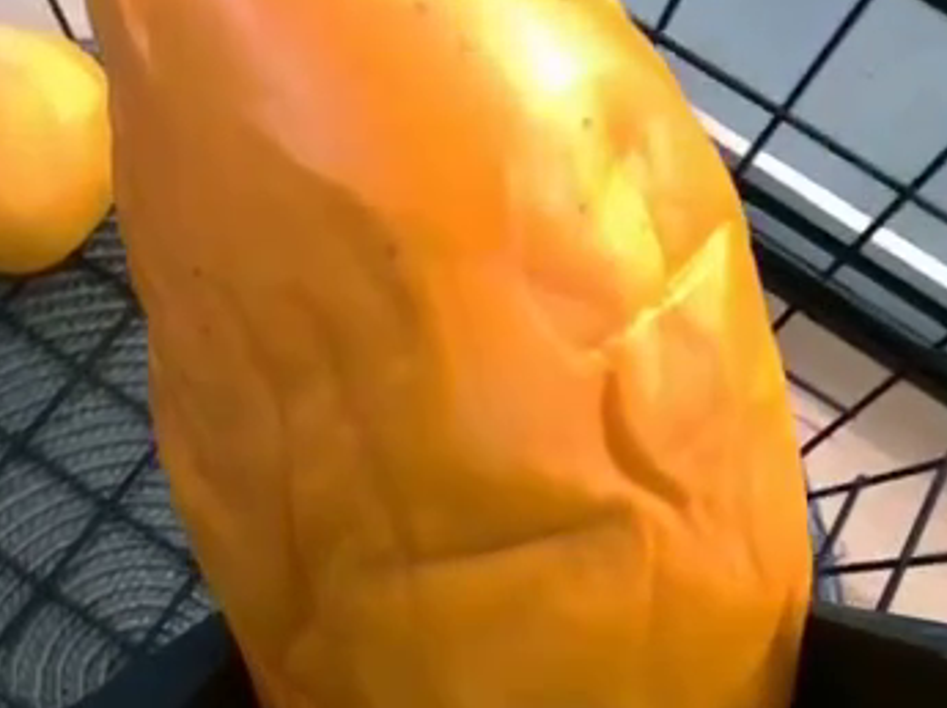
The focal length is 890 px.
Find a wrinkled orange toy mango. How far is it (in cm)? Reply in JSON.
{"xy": [470, 399], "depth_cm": 6.7}
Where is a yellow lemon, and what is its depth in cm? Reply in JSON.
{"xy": [1, 135], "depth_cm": 21.1}
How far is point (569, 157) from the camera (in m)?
0.066
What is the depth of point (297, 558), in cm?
7.6
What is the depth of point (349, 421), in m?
0.070
